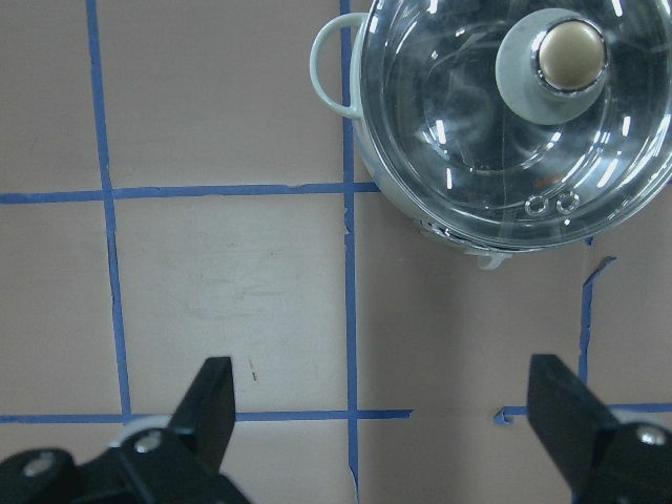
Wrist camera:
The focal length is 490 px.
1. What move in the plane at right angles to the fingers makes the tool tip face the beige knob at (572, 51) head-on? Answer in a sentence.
It needs 11.3 cm to the right and 12.3 cm up.
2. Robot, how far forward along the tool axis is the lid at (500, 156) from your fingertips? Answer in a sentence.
It's 26.6 cm.
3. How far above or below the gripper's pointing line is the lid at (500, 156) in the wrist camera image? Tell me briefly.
6.3 cm up.
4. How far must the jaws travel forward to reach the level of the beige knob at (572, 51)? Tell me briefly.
Something like 14.7 cm.
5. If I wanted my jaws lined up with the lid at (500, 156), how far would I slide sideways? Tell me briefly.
Close to 11.0 cm to the right.
